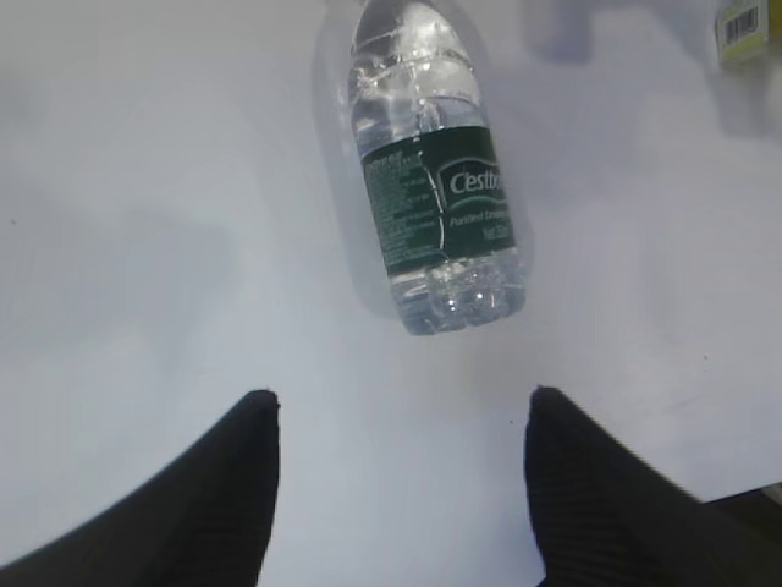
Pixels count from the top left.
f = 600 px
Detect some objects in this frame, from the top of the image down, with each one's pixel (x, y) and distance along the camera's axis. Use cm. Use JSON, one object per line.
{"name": "yellow box", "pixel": [744, 29], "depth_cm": 30.0}
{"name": "clear plastic water bottle", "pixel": [452, 259], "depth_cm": 24.4}

